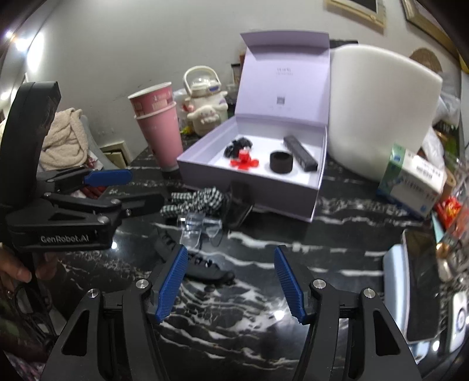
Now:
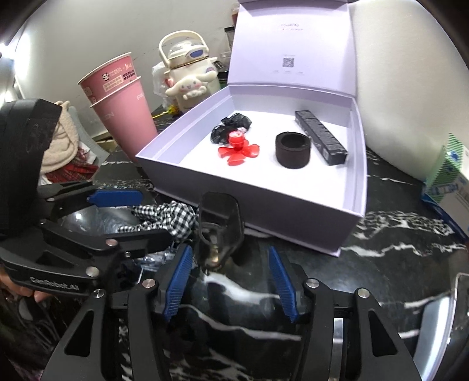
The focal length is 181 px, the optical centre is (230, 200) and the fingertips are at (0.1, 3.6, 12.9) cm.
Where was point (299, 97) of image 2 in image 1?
[286, 127]
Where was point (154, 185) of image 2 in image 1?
[183, 183]
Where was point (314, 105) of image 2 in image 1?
[297, 133]
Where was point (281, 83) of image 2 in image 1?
[274, 116]
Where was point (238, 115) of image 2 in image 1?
[243, 138]
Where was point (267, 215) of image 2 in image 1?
[267, 195]
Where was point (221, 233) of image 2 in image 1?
[240, 207]
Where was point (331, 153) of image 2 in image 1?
[307, 164]
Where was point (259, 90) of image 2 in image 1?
[258, 120]
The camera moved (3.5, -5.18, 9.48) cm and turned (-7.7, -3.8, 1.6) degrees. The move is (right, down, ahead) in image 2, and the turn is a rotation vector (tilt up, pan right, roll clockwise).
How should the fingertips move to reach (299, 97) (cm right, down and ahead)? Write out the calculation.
In image 1: (286, 127)
Lens distortion: too large to triangulate
Depth by eye ≈ 24.2 cm
Right of the camera ≈ 11.0 cm
Down from the camera ≈ -16.5 cm
From the fingertips = (right, down, depth) - fingertips = (11.0, -16.5, 24.2) - (0.1, 3.6, 12.9) = (10.9, -20.1, 11.3) cm
Between the fingers? no
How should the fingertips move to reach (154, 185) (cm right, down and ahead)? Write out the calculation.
In image 1: (183, 183)
Lens distortion: too large to triangulate
Depth by eye ≈ 21.7 cm
Right of the camera ≈ -9.8 cm
Down from the camera ≈ -1.9 cm
From the fingertips = (right, down, depth) - fingertips = (-9.8, -1.9, 21.7) - (0.1, 3.6, 12.9) = (-9.9, -5.5, 8.8) cm
Between the fingers? no
